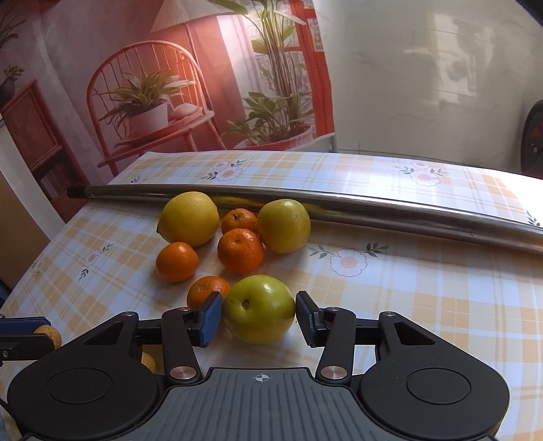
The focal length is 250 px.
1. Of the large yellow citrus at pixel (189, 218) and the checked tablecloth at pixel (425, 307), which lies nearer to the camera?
The checked tablecloth
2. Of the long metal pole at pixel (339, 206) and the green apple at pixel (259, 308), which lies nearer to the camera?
The green apple
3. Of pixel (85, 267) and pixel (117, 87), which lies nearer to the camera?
Pixel (85, 267)
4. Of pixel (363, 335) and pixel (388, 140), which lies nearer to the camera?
Pixel (363, 335)
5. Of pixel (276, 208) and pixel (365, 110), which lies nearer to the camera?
Pixel (276, 208)
